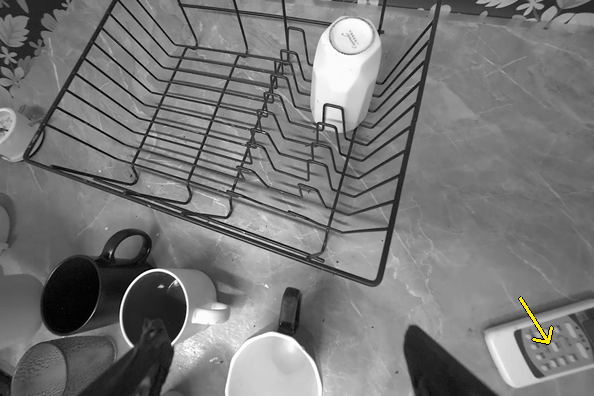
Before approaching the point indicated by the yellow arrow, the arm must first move 28.7 cm to the right and 15.5 cm down.
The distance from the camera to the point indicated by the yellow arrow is 25.5 cm.
